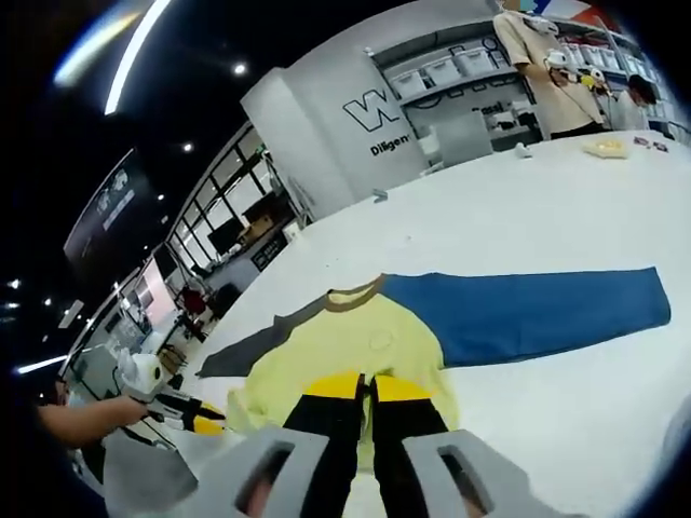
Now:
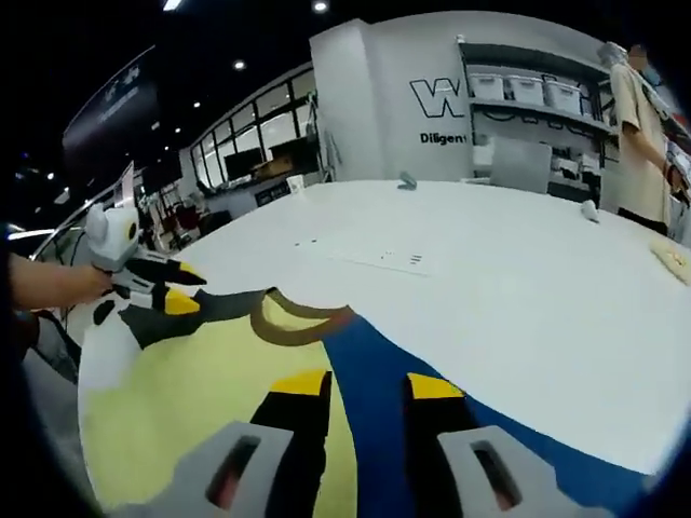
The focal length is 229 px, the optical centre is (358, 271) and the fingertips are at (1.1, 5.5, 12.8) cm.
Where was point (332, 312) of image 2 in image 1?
[373, 281]
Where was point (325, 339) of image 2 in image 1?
[379, 290]
